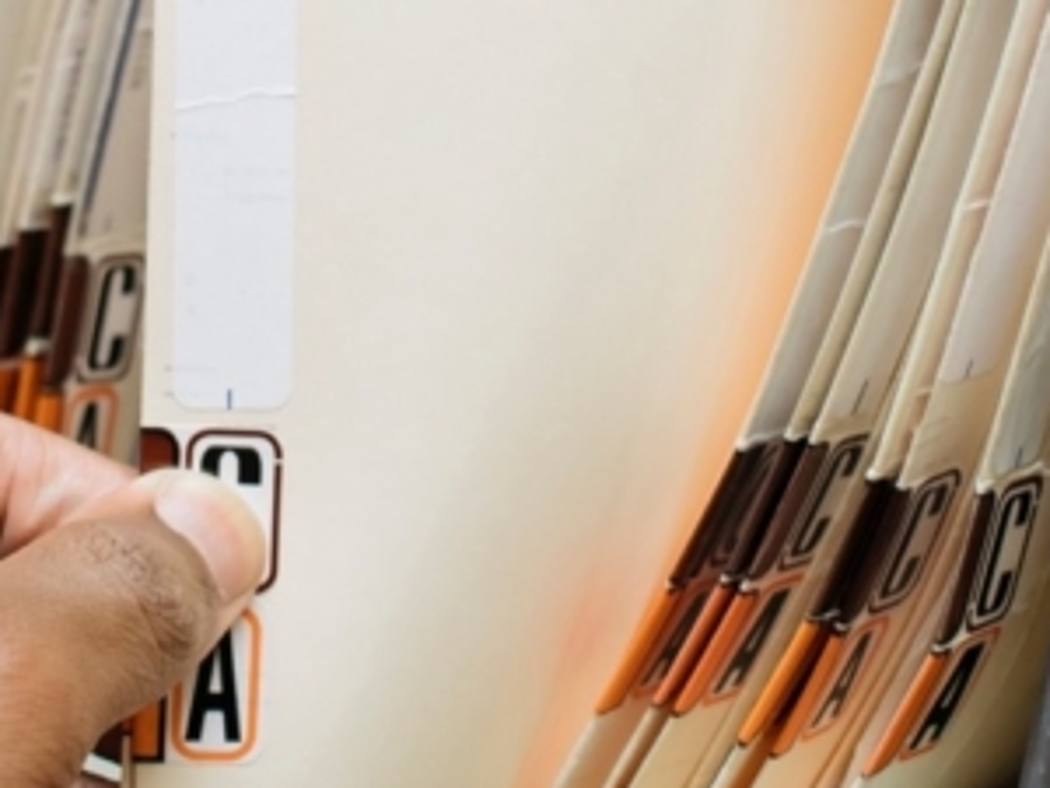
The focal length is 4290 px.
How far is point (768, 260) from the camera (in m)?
0.707
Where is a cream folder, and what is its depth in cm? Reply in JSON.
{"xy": [512, 22], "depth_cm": 65.3}
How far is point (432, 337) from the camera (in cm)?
65.0
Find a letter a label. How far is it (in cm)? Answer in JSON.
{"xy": [222, 702], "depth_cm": 63.8}
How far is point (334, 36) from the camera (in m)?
0.635
